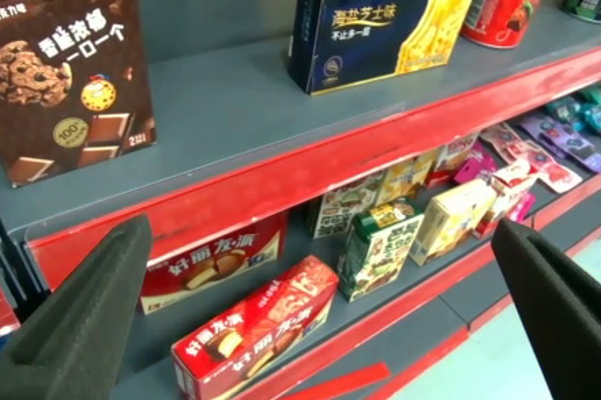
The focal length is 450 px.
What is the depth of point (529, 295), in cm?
10.5
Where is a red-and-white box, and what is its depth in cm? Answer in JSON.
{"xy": [233, 347], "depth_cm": 59.4}
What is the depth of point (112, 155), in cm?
29.7
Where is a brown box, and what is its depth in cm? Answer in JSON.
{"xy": [45, 55], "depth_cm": 22.8}
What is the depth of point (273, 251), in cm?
80.2
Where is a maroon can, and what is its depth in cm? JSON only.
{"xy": [491, 27], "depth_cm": 42.9}
